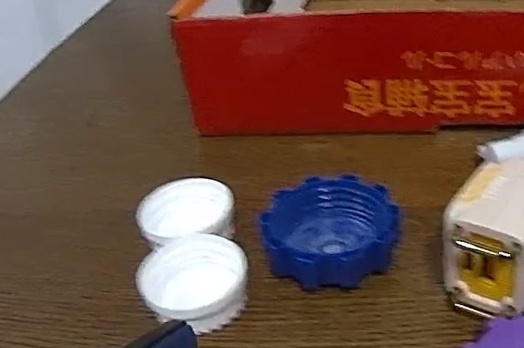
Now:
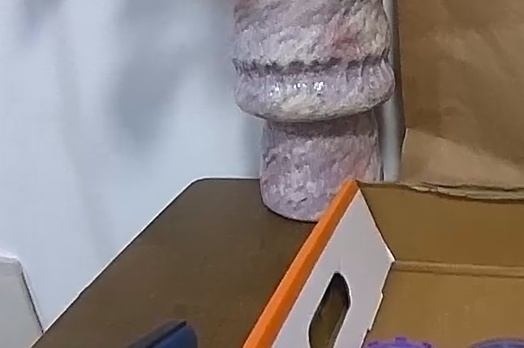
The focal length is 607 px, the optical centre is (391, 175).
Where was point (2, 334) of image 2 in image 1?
out of view
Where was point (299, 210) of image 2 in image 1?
out of view
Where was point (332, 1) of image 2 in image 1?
out of view
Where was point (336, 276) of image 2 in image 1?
out of view
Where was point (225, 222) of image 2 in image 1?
out of view
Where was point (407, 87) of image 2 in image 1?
out of view
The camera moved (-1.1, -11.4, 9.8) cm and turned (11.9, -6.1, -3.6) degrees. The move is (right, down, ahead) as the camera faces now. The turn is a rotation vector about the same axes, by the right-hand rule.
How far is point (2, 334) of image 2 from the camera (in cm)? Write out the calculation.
Same point in image 1: out of view, so can't triangulate
Estimated depth ≈ 81.3 cm
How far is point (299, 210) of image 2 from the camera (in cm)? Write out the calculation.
Same point in image 1: out of view, so can't triangulate
Estimated depth ≈ 50.7 cm
